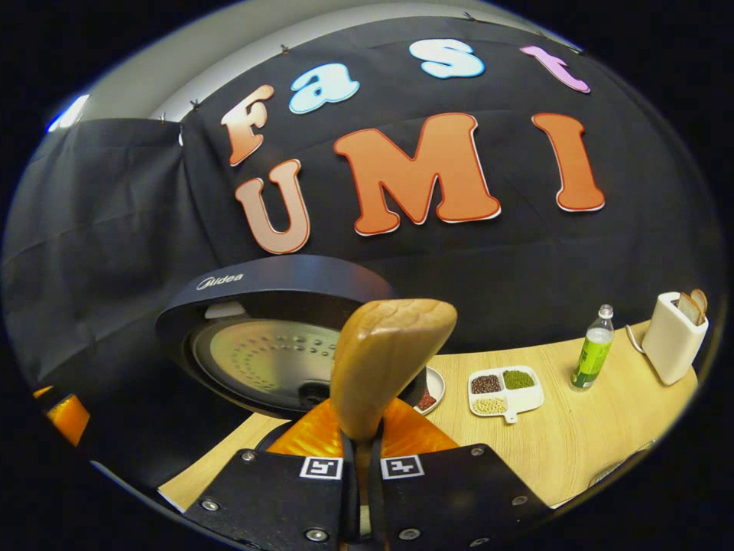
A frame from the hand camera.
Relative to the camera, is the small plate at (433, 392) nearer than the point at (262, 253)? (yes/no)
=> Yes
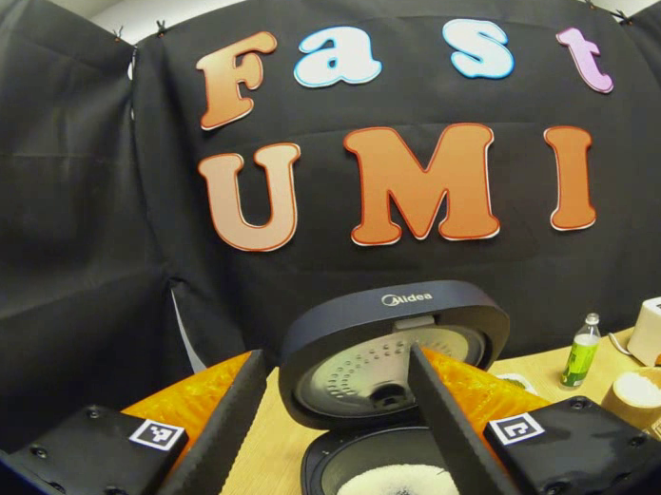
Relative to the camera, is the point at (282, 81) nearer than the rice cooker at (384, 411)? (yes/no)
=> No
